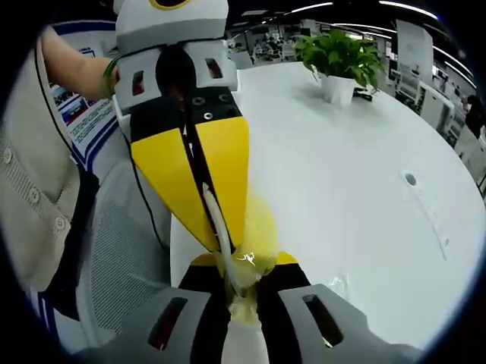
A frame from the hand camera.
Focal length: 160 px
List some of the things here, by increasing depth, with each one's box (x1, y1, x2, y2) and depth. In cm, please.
clear plastic wrapper: [327, 274, 349, 301]; 17.8 cm
white plant pot: [319, 73, 356, 105]; 48.2 cm

